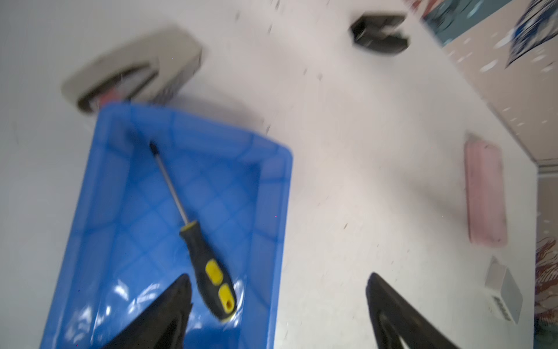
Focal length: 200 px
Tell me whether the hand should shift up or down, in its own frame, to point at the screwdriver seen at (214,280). Shift down.
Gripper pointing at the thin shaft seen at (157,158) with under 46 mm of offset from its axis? no
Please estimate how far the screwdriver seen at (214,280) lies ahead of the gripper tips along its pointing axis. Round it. I'd say 5 cm.
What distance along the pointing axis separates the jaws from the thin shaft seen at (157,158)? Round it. 10 cm.
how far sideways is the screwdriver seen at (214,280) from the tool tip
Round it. 5 cm left, approximately.
